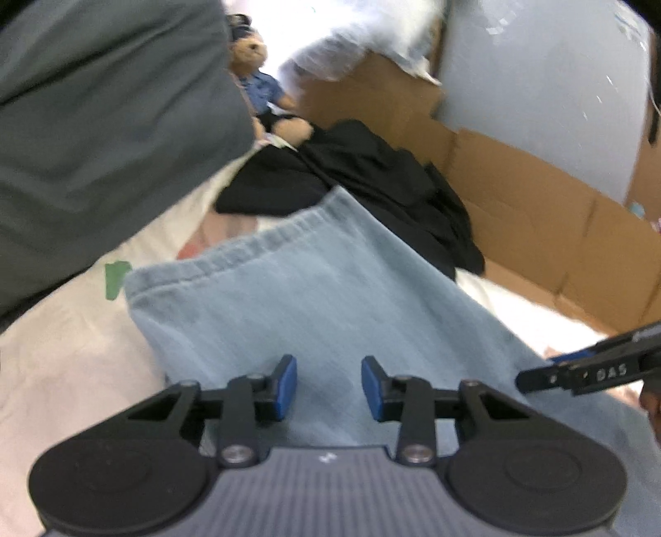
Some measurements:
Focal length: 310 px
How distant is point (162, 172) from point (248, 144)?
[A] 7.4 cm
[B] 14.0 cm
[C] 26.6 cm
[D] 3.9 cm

B

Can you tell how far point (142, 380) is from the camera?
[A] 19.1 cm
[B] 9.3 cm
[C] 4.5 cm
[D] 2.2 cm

A

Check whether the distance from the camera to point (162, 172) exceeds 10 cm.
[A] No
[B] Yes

B

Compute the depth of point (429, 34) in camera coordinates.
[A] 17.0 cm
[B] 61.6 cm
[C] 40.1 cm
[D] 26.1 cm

C

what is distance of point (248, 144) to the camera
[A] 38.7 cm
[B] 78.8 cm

A

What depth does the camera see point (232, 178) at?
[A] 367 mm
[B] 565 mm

A

